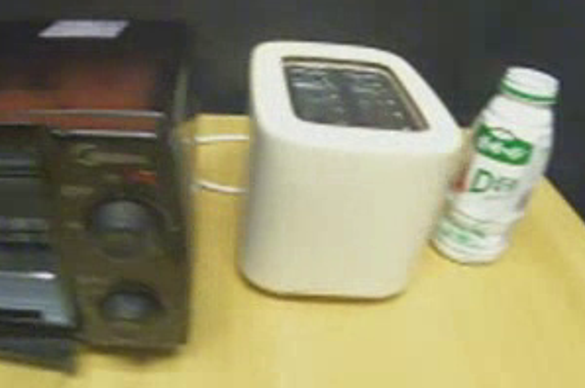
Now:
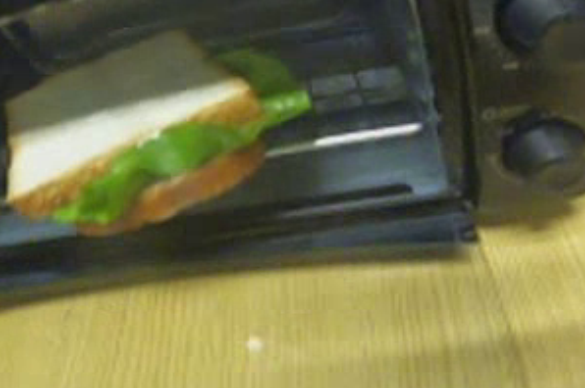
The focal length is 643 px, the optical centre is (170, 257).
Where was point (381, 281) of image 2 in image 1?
[4, 376]
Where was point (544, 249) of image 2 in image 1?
[134, 379]
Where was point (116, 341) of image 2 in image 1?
out of view
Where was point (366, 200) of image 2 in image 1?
[8, 317]
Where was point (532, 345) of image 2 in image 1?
out of view
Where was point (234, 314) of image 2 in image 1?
out of view
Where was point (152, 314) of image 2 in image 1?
out of view
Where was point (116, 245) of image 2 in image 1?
out of view
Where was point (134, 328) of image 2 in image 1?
out of view
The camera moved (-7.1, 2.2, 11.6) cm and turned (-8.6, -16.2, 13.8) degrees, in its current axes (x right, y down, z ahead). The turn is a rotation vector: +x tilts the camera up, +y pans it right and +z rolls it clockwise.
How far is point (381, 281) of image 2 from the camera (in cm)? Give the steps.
Match in image 1: (4, 376)
Lens distortion: too large to triangulate
Estimated depth: about 27.6 cm
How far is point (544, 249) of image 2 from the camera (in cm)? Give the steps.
Match in image 1: (134, 379)
Lens distortion: too large to triangulate
Estimated depth: about 25.2 cm
